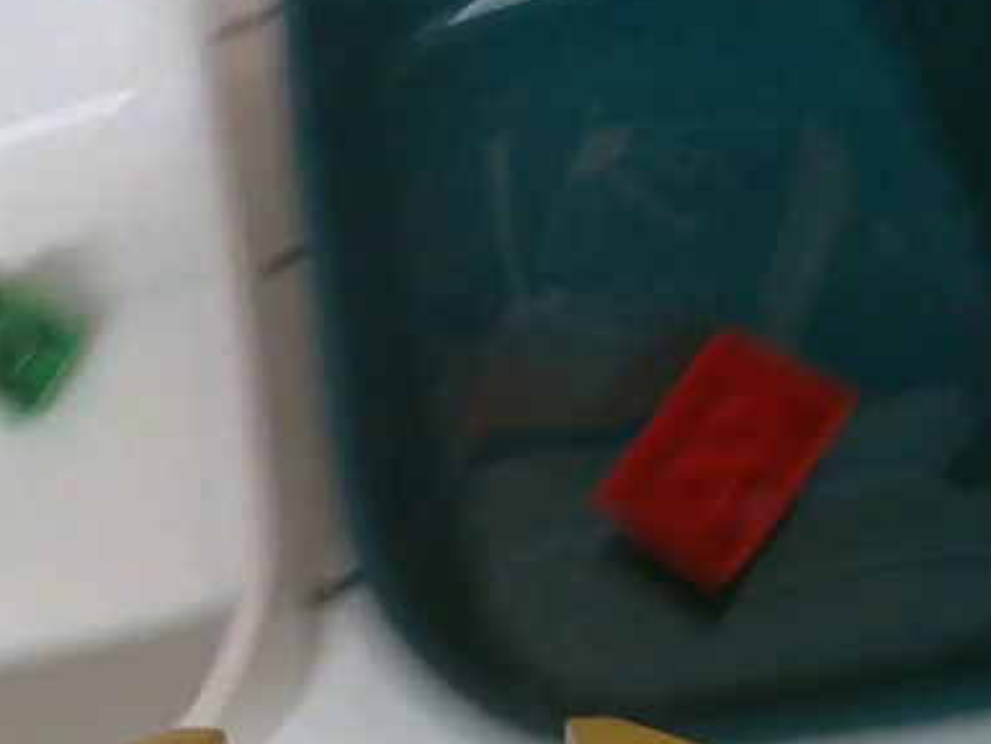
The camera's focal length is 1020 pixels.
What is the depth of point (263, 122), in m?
0.316
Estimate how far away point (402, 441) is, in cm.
23.1
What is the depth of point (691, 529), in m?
0.213
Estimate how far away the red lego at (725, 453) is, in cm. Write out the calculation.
Actual size ≈ 3.3 cm
Opposite edges: (661, 405), (791, 502)
Size in the image = √((791 − 661)² + (502 − 405)²) = 162 px
Depth = focal length × actual size ÷ size in the image = 1020 × 3.3 ÷ 162 = 20.8 cm
